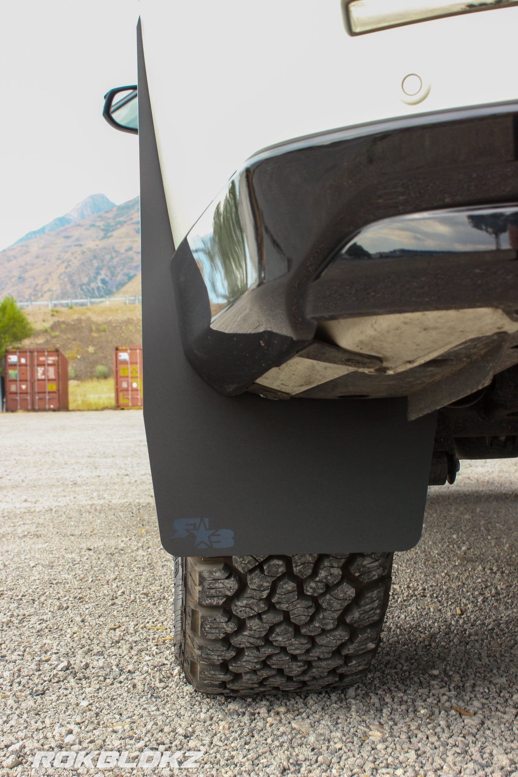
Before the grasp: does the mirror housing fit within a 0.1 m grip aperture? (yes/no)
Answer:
no
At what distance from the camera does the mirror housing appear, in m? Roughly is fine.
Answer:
3.5
